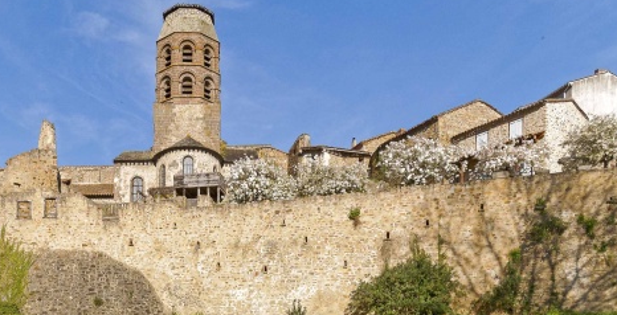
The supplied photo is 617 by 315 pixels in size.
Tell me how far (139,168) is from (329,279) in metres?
27.5

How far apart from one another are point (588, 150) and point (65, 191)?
26.8 m

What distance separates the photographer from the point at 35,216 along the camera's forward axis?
74.7ft

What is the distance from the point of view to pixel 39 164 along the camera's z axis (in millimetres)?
40554

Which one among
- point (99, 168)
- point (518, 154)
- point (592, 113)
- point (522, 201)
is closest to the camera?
point (522, 201)

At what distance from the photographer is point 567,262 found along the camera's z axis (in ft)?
70.4

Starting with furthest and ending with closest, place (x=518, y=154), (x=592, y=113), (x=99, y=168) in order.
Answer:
(x=99, y=168) → (x=592, y=113) → (x=518, y=154)

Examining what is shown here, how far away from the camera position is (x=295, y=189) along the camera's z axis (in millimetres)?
36701

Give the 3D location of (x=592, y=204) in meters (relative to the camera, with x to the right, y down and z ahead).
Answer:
(9.86, 1.85, 21.85)

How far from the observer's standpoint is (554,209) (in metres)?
22.2

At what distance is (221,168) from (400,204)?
72.7 ft

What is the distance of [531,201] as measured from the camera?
2259cm

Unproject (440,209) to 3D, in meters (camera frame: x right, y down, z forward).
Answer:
(5.08, 2.23, 23.48)

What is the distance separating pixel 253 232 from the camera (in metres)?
24.3

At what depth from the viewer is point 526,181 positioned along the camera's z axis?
75.3 feet

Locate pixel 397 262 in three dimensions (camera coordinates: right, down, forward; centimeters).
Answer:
(346, 438, 2313)

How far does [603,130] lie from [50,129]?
3735cm

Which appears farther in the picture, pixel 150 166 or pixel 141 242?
pixel 150 166

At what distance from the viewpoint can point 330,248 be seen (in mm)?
23818

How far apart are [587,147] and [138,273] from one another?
23.9 m

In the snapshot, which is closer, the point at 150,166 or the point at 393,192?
the point at 393,192

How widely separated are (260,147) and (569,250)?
121 feet

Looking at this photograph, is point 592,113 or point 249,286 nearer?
point 249,286
